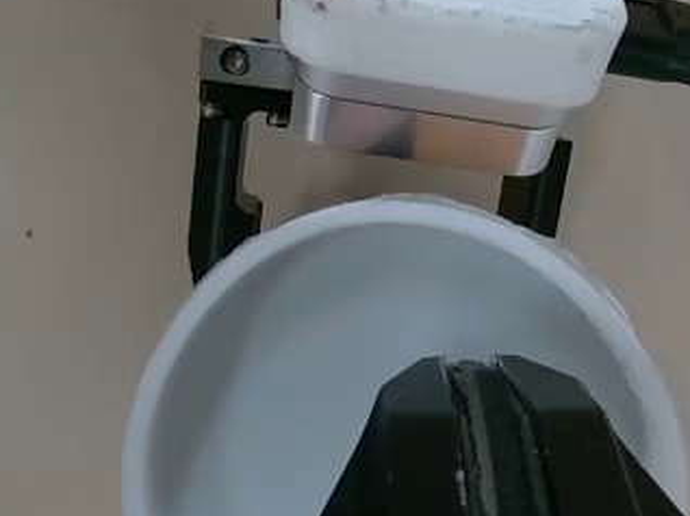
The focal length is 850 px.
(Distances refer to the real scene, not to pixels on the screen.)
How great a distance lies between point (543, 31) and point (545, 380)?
0.160 ft

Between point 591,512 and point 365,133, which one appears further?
point 365,133

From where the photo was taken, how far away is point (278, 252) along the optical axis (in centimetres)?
11.0

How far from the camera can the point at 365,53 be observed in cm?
11.2

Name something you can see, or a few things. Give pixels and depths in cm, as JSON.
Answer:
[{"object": "lid", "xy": [250, 408], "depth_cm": 11.1}]

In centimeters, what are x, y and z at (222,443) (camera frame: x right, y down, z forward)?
(-1.6, 2.4, 10.9)

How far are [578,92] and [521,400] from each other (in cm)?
5.3

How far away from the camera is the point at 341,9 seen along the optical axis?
109 millimetres

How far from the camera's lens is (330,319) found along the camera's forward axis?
11.3cm

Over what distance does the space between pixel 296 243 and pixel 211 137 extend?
80mm

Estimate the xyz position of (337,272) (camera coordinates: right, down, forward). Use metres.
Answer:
(-0.001, 0.002, 0.113)

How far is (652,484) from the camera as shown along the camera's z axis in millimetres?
68

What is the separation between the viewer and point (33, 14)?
255 mm

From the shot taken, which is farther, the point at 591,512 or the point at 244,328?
the point at 244,328

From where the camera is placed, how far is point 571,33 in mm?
109

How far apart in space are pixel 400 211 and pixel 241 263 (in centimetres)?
2.2

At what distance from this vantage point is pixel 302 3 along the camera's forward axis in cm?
11.0
